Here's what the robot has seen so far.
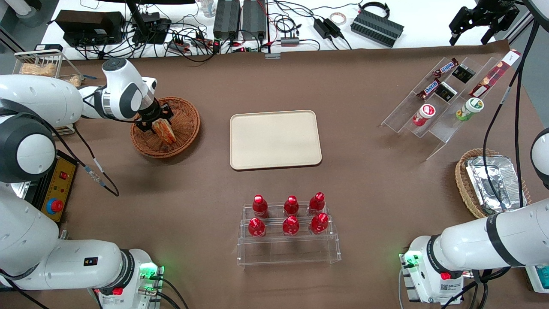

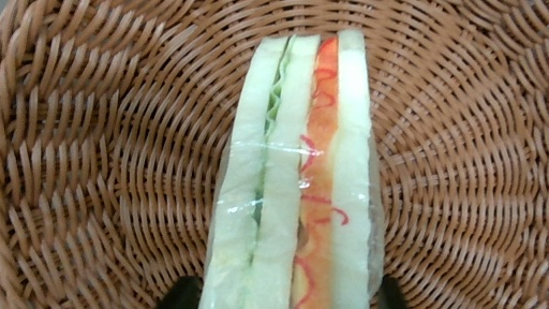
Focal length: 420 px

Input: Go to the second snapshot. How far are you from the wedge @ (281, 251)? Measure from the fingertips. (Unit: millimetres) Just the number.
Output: 47
